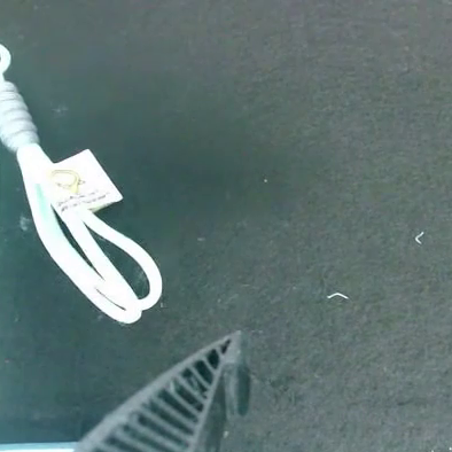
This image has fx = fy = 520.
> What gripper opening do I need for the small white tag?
2.9 cm
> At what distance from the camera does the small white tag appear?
24.9 cm
